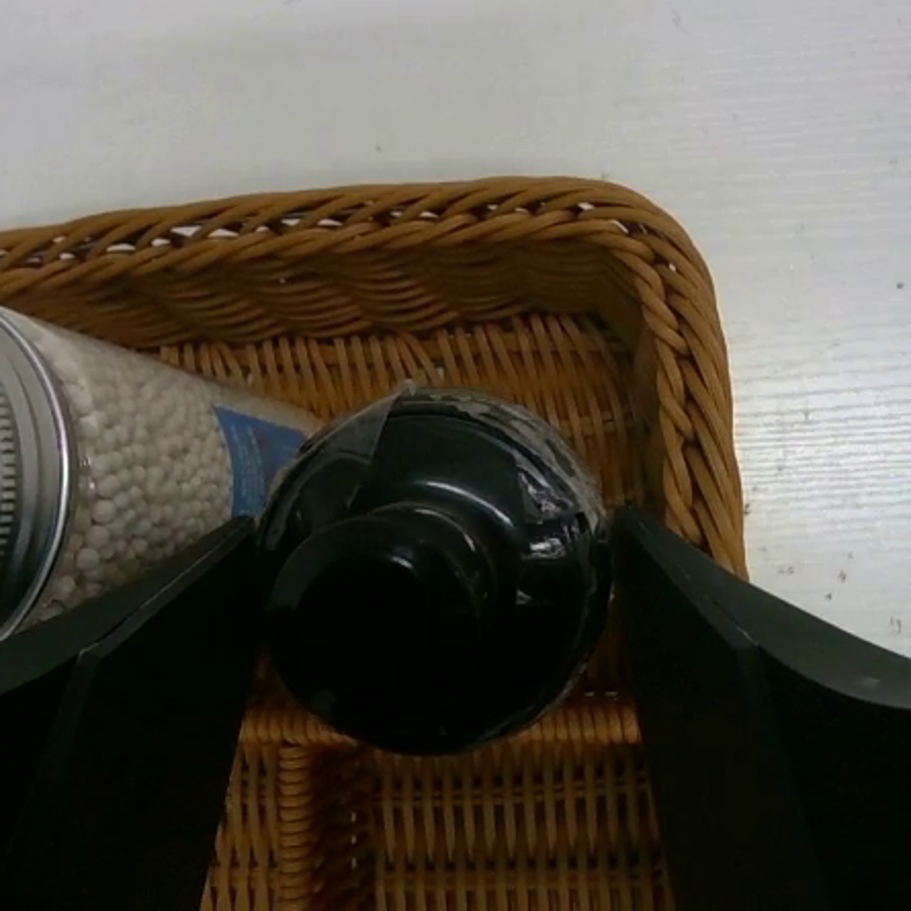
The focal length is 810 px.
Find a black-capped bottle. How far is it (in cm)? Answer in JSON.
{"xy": [432, 596], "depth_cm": 10.4}
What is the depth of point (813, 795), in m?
0.06
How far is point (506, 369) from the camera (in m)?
0.24
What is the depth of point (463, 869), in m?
0.22
